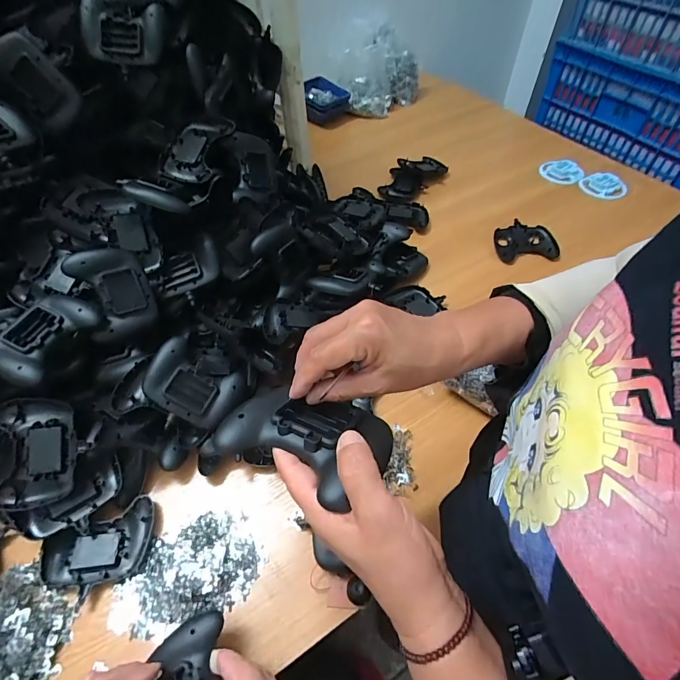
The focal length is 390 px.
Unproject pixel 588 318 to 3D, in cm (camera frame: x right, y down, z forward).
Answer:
(14.4, -1.2, 22.7)

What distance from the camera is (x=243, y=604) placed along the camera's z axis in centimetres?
44.7

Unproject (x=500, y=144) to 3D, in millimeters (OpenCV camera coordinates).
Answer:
(435, -530, 1060)

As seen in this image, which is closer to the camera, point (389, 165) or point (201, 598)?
point (201, 598)

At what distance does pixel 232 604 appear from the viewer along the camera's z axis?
0.446 m

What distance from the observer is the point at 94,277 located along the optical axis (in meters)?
0.508

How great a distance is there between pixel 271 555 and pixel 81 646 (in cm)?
21.8

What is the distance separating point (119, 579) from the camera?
45.5cm

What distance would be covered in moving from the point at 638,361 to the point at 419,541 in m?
0.148

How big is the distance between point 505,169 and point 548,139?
0.589ft

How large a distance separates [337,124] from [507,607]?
119.7 centimetres

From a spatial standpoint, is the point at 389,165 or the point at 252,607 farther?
the point at 389,165

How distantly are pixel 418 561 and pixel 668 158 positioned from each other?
1.546 meters

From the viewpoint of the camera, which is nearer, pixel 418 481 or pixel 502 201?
pixel 418 481

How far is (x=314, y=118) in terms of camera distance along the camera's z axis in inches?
42.99

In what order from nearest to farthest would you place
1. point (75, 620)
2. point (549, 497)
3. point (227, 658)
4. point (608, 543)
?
point (608, 543)
point (549, 497)
point (227, 658)
point (75, 620)

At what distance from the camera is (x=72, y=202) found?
52.9 centimetres

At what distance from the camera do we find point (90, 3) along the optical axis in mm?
547

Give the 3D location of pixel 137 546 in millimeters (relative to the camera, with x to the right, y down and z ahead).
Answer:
(-246, 251, 476)

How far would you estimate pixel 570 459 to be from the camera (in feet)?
0.628

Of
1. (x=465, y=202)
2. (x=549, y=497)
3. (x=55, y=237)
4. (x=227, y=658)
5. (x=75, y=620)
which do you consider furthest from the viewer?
(x=465, y=202)

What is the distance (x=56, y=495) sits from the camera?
468 millimetres

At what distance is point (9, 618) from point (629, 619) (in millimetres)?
578
